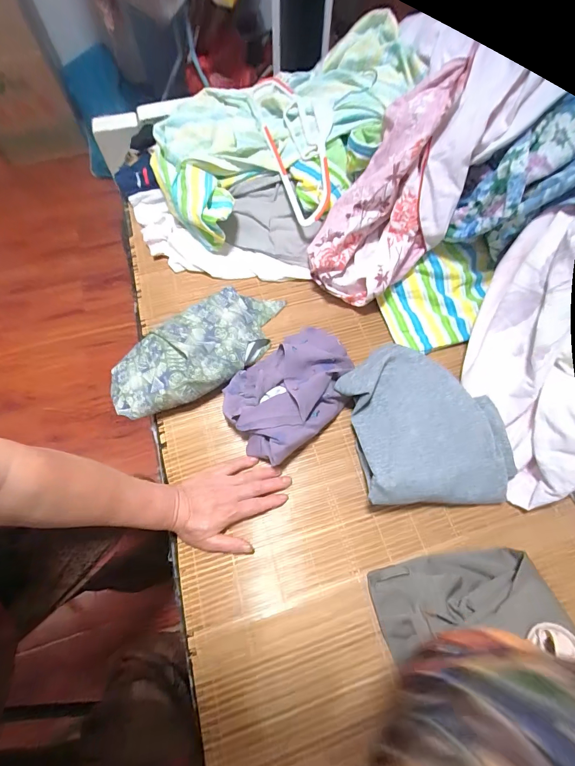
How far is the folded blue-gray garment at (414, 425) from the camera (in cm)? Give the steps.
Opposite edges: (339, 378), (504, 501)
Actual size ≈ 30.5 cm
Apparent size = √((504 - 339)² + (501 - 378)²) = 206 px
Focal length ≈ 350 px
Depth = focal length × actual size / apparent size = 350 × 30.5 / 206 = 51.8 cm
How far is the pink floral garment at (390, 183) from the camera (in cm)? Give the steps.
Opposite edges: (472, 54), (333, 296)
Actual size ≈ 44.7 cm
Apparent size = √((472 - 333)² + (296 - 54)²) = 279 px
Depth = focal length × actual size / apparent size = 350 × 44.7 / 279 = 56.1 cm
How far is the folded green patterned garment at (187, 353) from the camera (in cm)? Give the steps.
Opposite edges: (111, 401), (283, 301)
Actual size ≈ 31.9 cm
Apparent size = √((283 - 111)² + (401 - 301)²) = 199 px
Depth = focal length × actual size / apparent size = 350 × 31.9 / 199 = 56.1 cm
